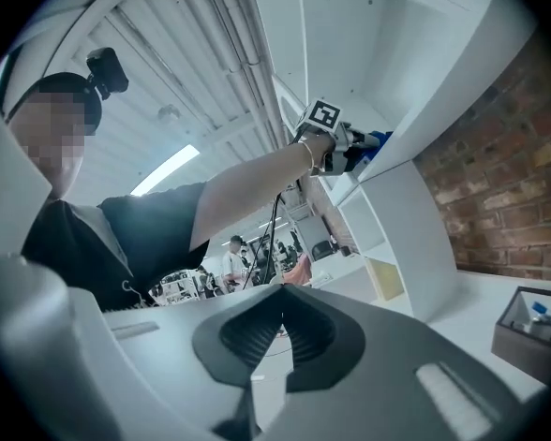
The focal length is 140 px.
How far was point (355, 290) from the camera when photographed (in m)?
1.092

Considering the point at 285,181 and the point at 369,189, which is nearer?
the point at 285,181

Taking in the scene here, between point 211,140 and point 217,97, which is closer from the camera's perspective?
point 217,97

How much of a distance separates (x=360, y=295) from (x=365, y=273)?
208 mm

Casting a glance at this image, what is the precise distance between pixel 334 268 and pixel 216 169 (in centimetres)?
250.0

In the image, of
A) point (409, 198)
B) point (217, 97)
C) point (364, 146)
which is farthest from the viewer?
point (217, 97)

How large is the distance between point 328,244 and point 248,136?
7.611 ft

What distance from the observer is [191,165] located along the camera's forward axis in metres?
2.103

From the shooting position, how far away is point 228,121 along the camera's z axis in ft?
5.278

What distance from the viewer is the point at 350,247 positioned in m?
1.712

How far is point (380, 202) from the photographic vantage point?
33.7 centimetres

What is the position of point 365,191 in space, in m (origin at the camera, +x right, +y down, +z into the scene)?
(0.254, -0.082, 0.350)

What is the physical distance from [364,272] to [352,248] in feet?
2.035

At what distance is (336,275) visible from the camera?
1223mm

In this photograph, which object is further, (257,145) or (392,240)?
(257,145)

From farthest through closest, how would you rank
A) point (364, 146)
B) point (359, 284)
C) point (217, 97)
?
point (217, 97), point (359, 284), point (364, 146)

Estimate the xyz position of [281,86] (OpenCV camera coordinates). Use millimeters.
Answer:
(17, -572, 470)

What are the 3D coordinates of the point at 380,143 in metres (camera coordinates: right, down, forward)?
(0.244, -0.180, 0.256)

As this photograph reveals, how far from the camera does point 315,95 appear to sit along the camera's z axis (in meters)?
0.364

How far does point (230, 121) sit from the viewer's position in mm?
1628

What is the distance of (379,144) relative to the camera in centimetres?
25.8

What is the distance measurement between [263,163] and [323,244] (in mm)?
2534

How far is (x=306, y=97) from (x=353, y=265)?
4.584 ft
